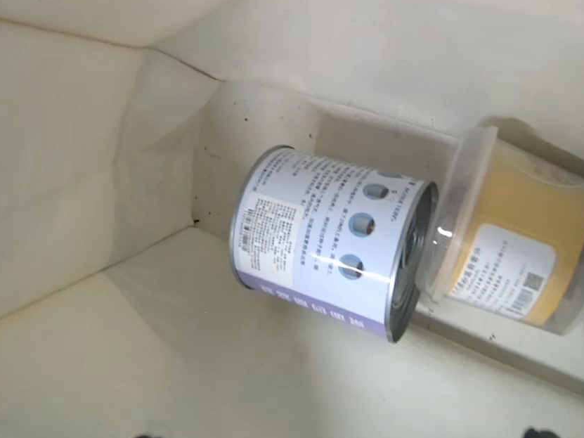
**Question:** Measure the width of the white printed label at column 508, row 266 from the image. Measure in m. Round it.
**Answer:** 0.03 m

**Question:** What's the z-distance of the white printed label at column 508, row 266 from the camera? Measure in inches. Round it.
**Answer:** 7 in

